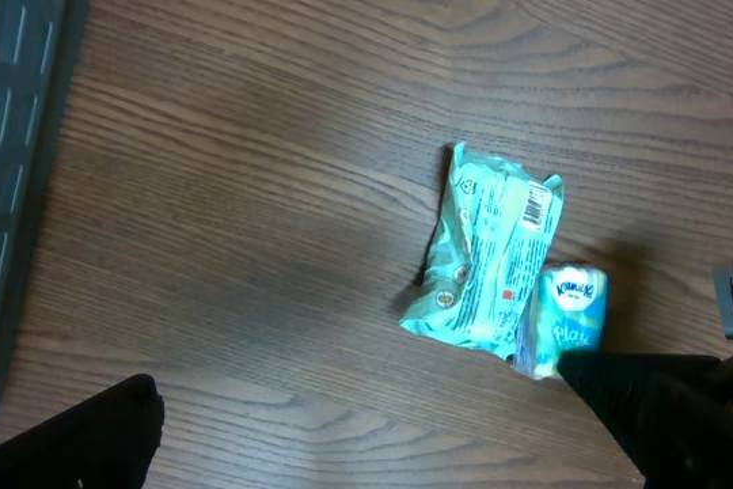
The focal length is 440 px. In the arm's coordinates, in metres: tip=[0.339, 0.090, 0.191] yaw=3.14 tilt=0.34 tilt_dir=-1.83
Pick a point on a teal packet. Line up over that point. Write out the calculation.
Teal packet: pixel (500, 205)
Going straight down, the gripper lands at: (351, 259)
Offset right in the picture ≈ 0.089 m
Offset up in the picture ≈ 0.036 m
Picture right, in the arm's axes = (cos(yaw), sin(yaw)) = (cos(3.14), sin(3.14)) = (-1.000, 0.002)
Picture up, in the arm's axes = (-sin(yaw), cos(yaw)) = (-0.002, -1.000)
Move = offset right × picture right + offset up × picture up = 0.089 × (-1.000, 0.002) + 0.036 × (-0.002, -1.000) = (-0.089, -0.036) m
Target = tip + move = (0.339, 0.090) + (-0.089, -0.036) = (0.250, 0.054) m
Length of the move = √((-0.089)² + (-0.036)²) = 0.096 m
Lined up before moving (within 0.02 m)? 0.096 ≥ 0.02, so no
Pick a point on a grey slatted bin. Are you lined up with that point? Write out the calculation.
Grey slatted bin: pixel (11, 38)
Going straight down, the gripper lands at: (351, 259)
Offset right in the picture ≈ -0.150 m
Offset up in the picture ≈ 0.110 m
Picture right, in the arm's axes = (cos(yaw), sin(yaw)) = (cos(3.14), sin(3.14)) = (-1.000, 0.002)
Picture up, in the arm's axes = (-sin(yaw), cos(yaw)) = (-0.002, -1.000)
Move = offset right × picture right + offset up × picture up = -0.150 × (-1.000, 0.002) + 0.110 × (-0.002, -1.000) = (0.150, -0.110) m
Target = tip + move = (0.339, 0.090) + (0.150, -0.110) = (0.489, -0.020) m
Length of the move = √(0.150² + (-0.110)²) = 0.186 m
Lined up (within 0.02 m)? 0.186 ≥ 0.02, so no
